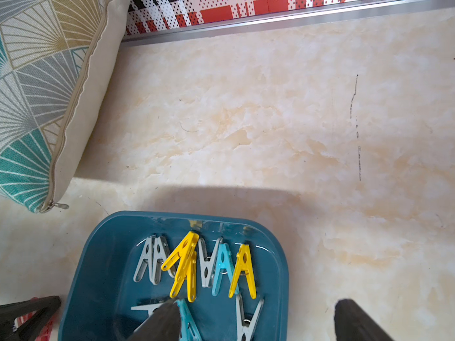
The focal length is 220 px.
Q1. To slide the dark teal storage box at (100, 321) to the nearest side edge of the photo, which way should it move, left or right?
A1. Left.

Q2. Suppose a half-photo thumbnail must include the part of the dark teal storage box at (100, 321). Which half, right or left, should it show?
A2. Left.

